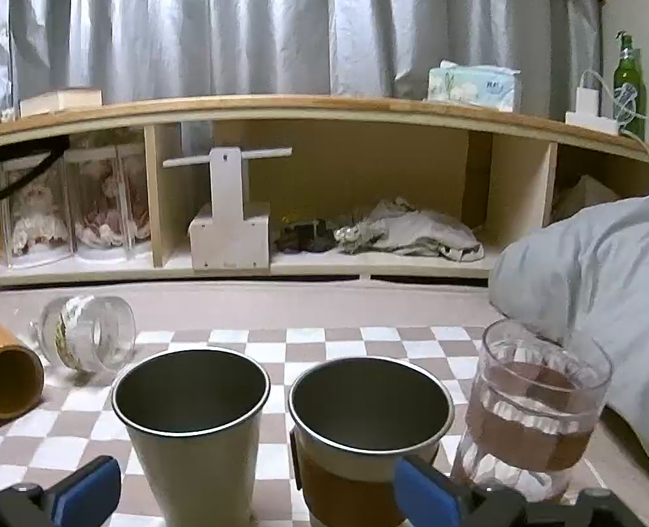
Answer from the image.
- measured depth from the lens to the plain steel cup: 20.6 centimeters
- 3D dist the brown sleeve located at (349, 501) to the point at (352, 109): 63.9 centimeters
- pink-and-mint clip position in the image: no pink-and-mint clip in this image
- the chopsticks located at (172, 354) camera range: no chopsticks in this image
